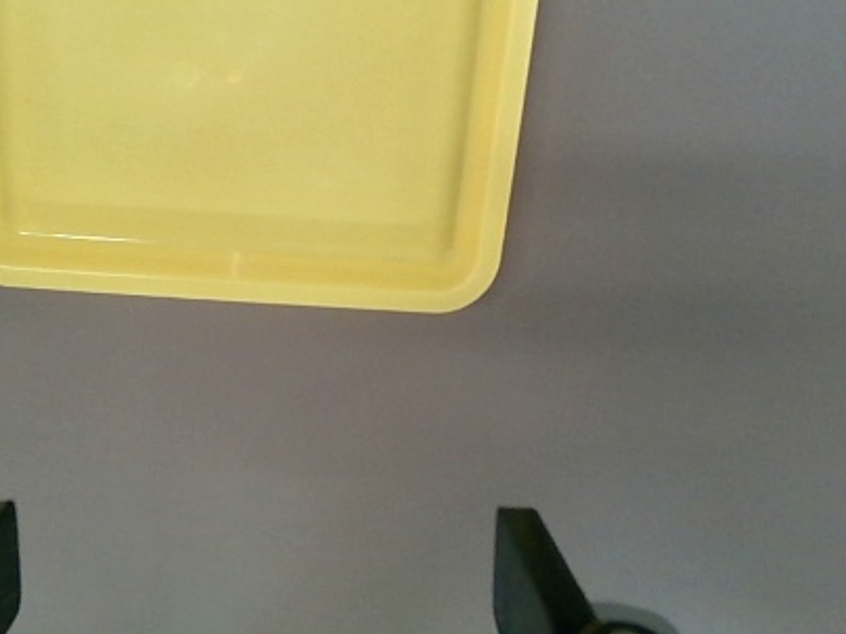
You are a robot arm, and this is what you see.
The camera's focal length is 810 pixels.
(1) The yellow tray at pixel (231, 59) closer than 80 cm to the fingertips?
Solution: Yes.
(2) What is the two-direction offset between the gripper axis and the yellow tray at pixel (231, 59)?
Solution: 3.8 cm left, then 12.2 cm up.
